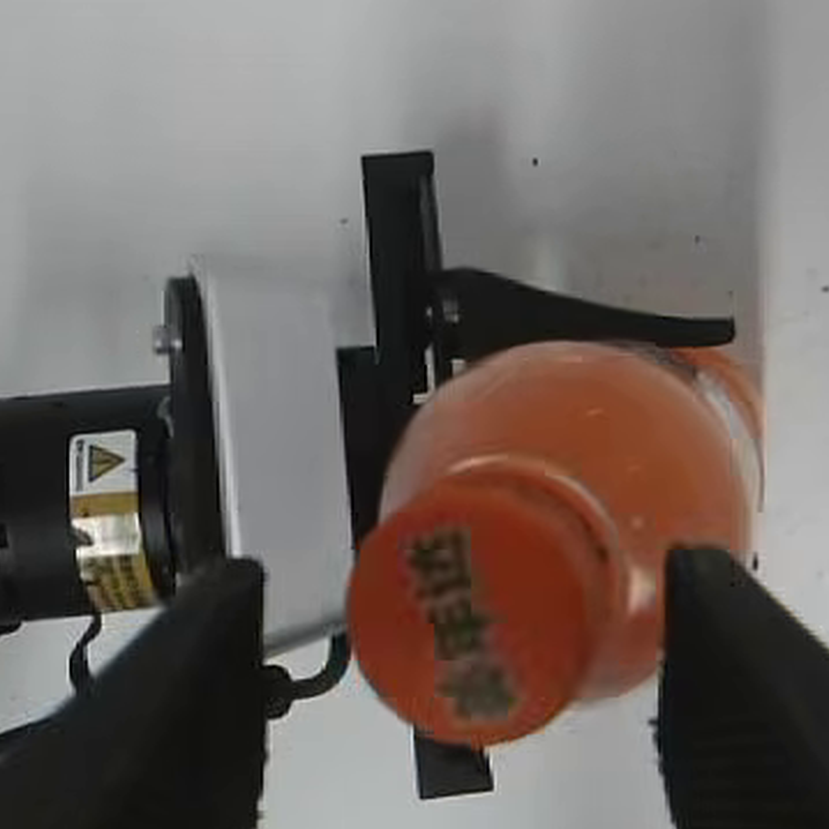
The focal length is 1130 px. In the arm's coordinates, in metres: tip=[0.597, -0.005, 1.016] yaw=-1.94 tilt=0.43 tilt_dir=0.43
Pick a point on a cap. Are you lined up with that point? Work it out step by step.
Cap: pixel (486, 626)
Where the gripper would land: (466, 633)
Error right in the image ≈ 0.002 m
Error up in the image ≈ 0.001 m
Image right, in the arm's axes = (cos(yaw), sin(yaw)) = (cos(-1.94), sin(-1.94)) = (-0.361, -0.933)
Image up, in the arm's axes = (-sin(yaw), cos(yaw)) = (0.933, -0.361)
Move = error right · image right + error up · image up = 0.002 · (-0.361, -0.933) + 0.001 · (0.933, -0.361) = (0.000, -0.002) m
Target = tip + move = (0.597, -0.005) + (0.000, -0.002) = (0.597, -0.007) m
Distance to move = √(0.000² + (-0.002)²) = 0.002 m
Lined up (within 0.02 m)? 0.002 < 0.02, so yes
